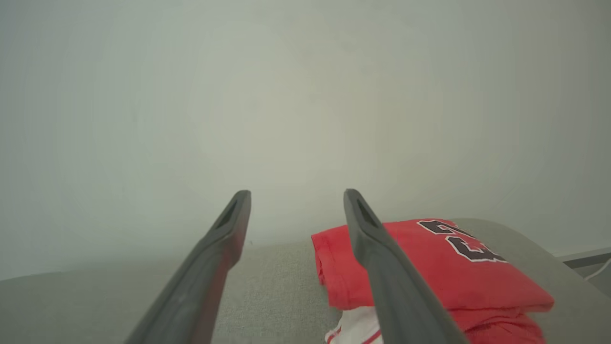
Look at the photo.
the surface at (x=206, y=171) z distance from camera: 468 mm
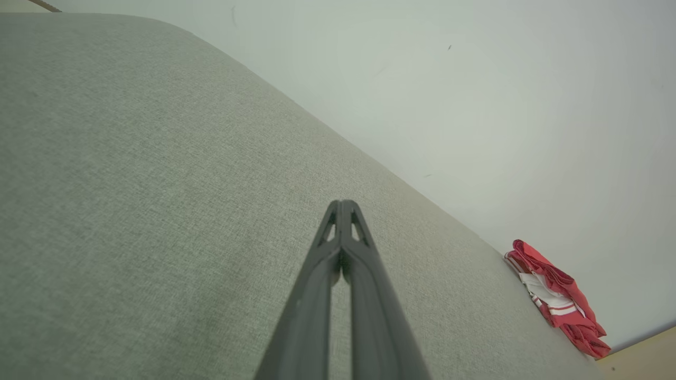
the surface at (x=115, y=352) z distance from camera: 108 mm
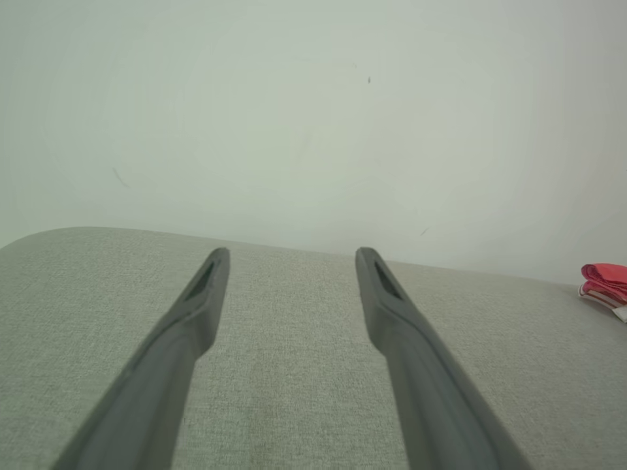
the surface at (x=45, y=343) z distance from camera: 210 mm
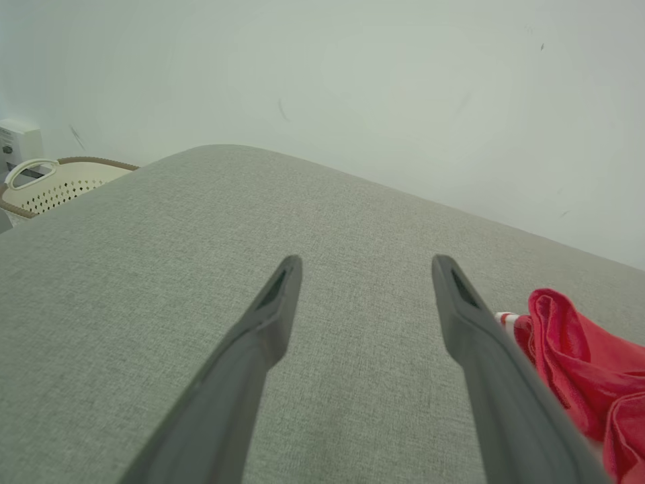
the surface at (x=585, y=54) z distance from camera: 433 mm
